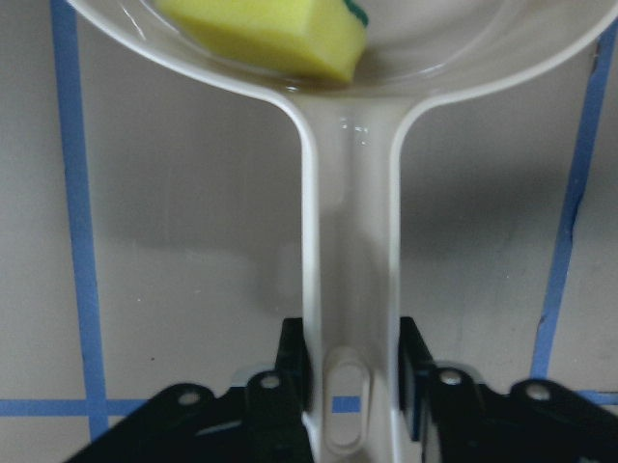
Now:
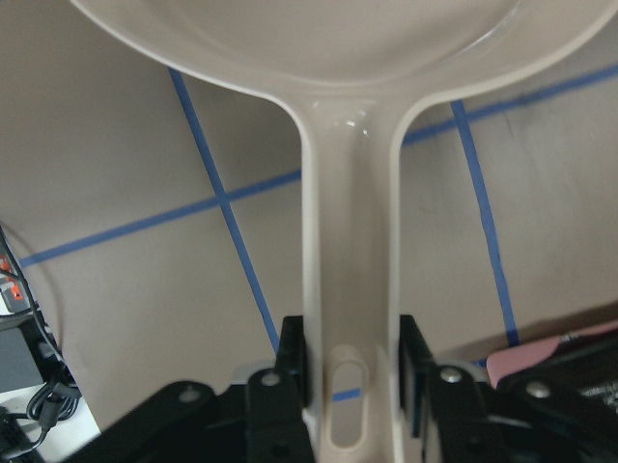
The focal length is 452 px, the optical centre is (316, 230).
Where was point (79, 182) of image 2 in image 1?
out of view
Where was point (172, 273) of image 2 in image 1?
out of view
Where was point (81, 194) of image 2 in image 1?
out of view
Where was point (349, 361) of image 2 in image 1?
moved
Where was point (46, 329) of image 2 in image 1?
out of view
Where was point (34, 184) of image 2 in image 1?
out of view
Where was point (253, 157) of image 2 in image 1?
[181, 355]
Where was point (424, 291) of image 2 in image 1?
out of view
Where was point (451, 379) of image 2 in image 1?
on the gripper
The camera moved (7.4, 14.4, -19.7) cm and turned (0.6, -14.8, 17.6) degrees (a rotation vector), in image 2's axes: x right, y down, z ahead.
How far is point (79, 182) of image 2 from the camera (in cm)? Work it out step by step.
In image 1: out of view, so can't triangulate
Depth ≈ 45.1 cm
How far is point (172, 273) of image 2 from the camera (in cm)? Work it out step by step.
In image 1: out of view, so can't triangulate
Depth ≈ 46.7 cm
